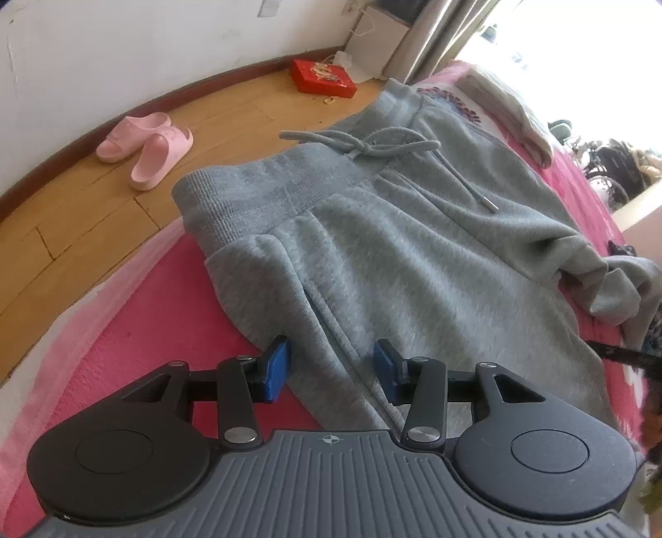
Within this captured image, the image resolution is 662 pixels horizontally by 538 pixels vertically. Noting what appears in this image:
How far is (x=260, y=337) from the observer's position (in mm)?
154

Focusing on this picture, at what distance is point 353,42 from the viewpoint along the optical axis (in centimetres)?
121.5

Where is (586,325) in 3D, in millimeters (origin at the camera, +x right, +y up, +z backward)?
(347, -74, -316)

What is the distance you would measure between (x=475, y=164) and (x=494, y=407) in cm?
30.2

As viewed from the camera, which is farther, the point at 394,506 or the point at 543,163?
the point at 543,163

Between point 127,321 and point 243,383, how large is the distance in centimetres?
9.6

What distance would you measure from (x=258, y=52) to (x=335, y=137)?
97.4 centimetres

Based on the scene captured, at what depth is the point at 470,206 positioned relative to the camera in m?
0.27

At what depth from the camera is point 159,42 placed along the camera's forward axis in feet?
1.81

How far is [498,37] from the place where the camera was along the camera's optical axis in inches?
53.66

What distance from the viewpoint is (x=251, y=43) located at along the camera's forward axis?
828 millimetres

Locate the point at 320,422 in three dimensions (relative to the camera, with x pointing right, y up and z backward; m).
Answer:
(-0.007, -0.076, -0.143)

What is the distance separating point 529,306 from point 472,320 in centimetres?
9.4

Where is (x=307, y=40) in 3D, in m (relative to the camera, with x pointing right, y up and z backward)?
(-0.109, 0.970, -1.034)

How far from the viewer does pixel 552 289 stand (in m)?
0.28

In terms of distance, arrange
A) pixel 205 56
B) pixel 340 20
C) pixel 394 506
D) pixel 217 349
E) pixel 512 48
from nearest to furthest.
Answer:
1. pixel 394 506
2. pixel 217 349
3. pixel 205 56
4. pixel 340 20
5. pixel 512 48

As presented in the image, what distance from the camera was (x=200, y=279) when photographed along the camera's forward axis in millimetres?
163

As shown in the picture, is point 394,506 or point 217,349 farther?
point 217,349

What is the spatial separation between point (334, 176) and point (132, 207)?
61.4 cm

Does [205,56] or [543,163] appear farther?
[205,56]

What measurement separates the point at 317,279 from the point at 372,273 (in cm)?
3.7

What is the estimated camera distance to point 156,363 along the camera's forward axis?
13.3 cm

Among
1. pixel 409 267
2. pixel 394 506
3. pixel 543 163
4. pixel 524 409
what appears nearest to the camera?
pixel 394 506
